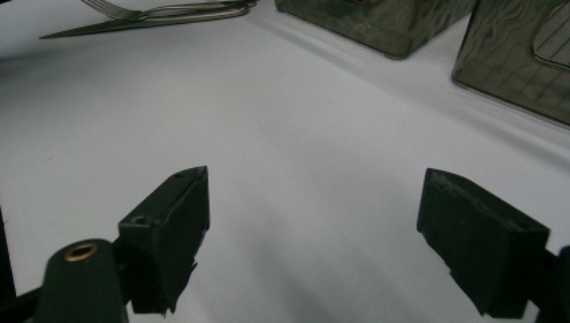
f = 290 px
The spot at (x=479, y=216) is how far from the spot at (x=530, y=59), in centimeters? 13.5 centimetres
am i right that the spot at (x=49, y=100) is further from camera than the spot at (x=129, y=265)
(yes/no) yes
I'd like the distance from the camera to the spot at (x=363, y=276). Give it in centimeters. 12.1 centimetres
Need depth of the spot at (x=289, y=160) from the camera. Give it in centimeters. 16.6 centimetres
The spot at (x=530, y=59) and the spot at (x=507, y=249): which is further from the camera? the spot at (x=530, y=59)
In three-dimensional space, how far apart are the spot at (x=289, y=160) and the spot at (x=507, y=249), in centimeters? 11.6 centimetres
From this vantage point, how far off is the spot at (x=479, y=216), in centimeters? 6.8 centimetres
